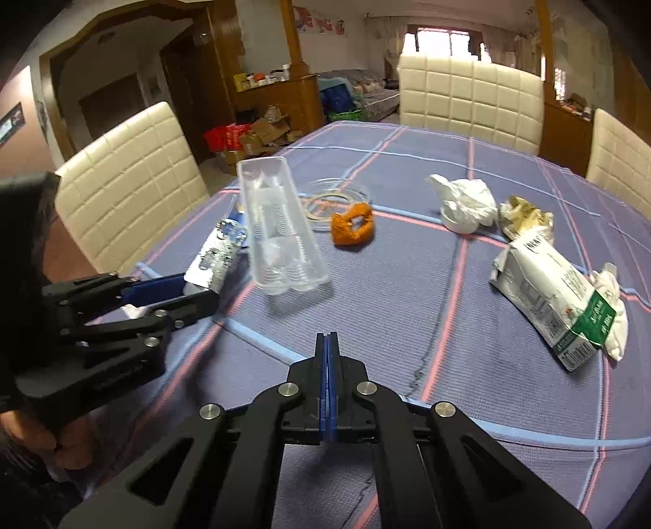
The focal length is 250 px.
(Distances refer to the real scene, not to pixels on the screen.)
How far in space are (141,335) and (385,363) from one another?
0.135 metres

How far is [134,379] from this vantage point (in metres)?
0.079

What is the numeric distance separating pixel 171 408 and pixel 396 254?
207mm

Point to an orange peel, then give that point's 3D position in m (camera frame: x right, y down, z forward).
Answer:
(352, 225), at (0.024, -0.044, 0.213)

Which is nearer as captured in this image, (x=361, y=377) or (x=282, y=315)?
(x=361, y=377)

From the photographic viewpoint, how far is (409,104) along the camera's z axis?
515mm

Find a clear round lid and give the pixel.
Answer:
(334, 195)

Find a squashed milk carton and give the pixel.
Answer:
[553, 297]

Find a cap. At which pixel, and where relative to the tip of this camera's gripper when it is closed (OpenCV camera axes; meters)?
(464, 204), offset (0.124, -0.101, 0.063)

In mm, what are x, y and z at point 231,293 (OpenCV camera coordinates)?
(-76, 13, 193)

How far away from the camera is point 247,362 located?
0.150 meters

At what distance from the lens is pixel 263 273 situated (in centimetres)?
16.8

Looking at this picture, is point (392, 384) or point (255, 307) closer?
point (392, 384)

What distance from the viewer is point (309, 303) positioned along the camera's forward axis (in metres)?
0.177

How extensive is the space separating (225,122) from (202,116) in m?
0.805

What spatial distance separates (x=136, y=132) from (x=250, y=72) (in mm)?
2361

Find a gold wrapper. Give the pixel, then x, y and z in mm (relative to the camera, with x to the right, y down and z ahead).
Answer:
[525, 216], at (191, -57, 176)

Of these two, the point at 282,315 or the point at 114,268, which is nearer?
the point at 282,315

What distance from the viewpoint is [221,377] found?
0.474 ft

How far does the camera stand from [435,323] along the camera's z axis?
0.151 metres

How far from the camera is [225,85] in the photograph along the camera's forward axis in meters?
1.853

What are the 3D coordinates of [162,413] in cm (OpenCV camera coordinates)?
(-11.2, 9.4, 12.6)
